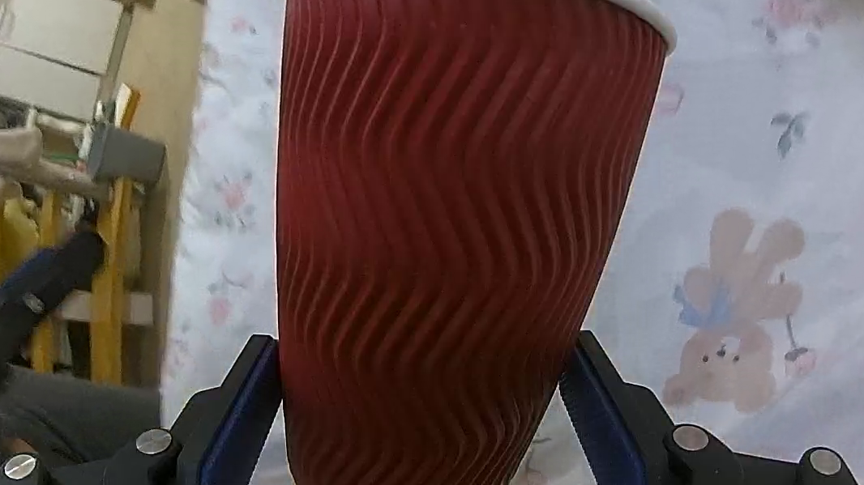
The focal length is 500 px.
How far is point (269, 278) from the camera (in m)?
0.306
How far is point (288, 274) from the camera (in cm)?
9.7
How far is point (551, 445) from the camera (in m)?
0.189
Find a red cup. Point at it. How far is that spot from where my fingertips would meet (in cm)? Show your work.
Where the fingertips would meet: pixel (424, 350), depth: about 12.9 cm
Red cup: pixel (458, 202), depth: about 7.8 cm
Forward = object depth - fingertip depth = 7.8 - 12.9 = -5.1 cm
Right of the fingertips: about 0.5 cm
Down from the fingertips: about -3.8 cm
Straight-line distance = sqrt(forward^2 + right^2 + down^2) = sqrt((-5.1)^2 + 0.5^2 + (-3.8)^2) = 6.4 cm
